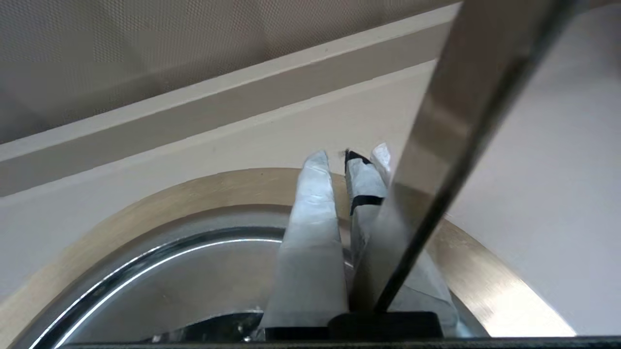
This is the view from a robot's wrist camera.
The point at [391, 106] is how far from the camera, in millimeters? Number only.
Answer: 205
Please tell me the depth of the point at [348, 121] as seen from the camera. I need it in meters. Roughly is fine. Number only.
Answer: 0.20
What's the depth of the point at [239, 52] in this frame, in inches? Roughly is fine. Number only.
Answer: 8
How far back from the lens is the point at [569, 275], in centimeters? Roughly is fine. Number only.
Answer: 14
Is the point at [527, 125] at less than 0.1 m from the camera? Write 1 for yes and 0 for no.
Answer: 0
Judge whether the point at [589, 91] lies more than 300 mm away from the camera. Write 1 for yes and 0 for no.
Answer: 0
